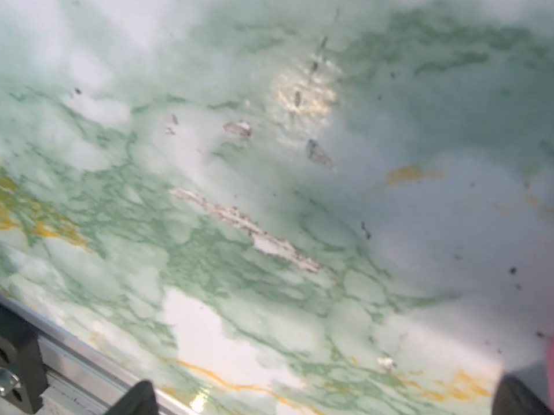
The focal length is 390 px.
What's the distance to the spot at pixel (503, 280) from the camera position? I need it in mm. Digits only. 79
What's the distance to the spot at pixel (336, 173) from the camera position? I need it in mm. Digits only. 85
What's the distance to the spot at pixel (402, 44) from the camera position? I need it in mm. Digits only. 66
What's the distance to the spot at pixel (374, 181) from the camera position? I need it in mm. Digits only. 81
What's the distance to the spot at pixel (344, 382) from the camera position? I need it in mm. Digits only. 119
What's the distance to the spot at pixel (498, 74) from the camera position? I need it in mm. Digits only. 61
